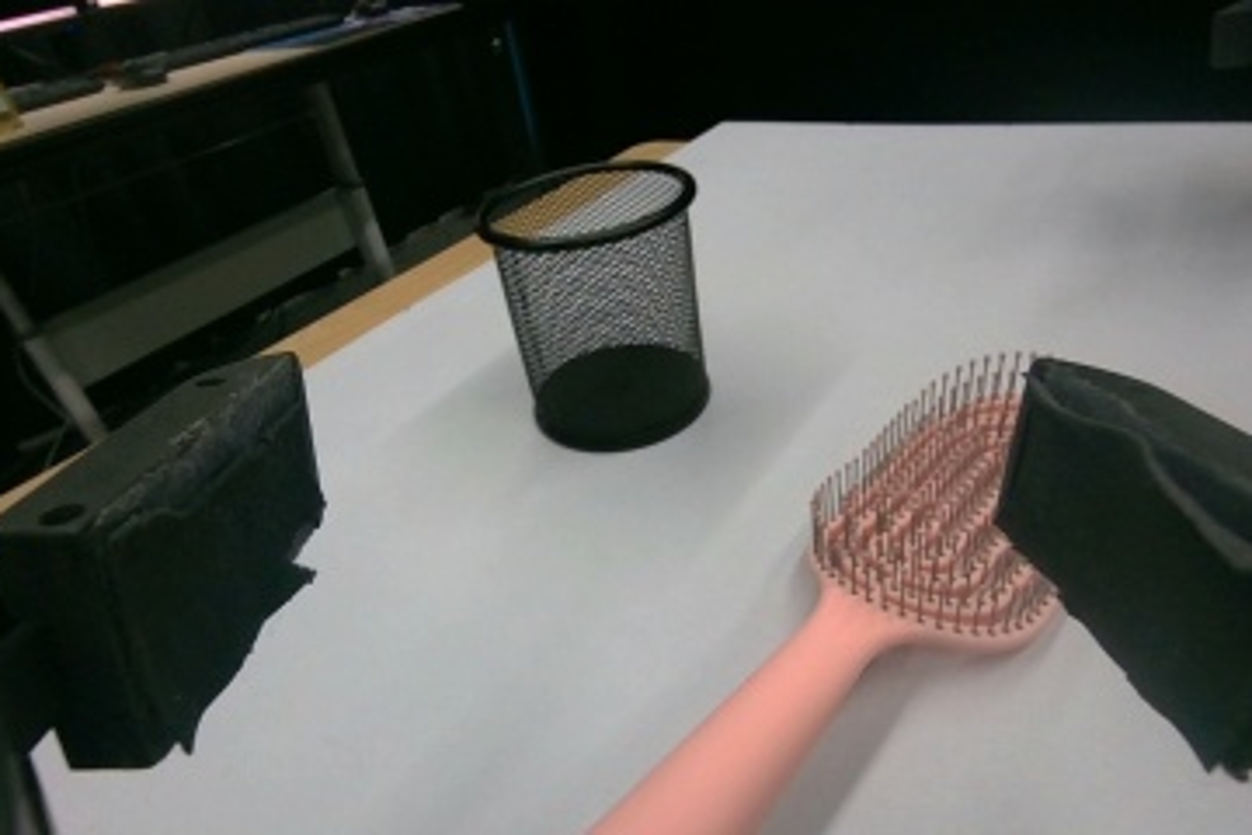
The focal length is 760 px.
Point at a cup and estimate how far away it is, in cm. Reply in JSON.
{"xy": [579, 255], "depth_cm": 27.6}
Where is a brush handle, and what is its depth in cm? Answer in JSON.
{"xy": [707, 791], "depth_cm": 17.2}
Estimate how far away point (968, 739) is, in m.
0.200
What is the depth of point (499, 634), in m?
0.255
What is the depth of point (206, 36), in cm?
152.9
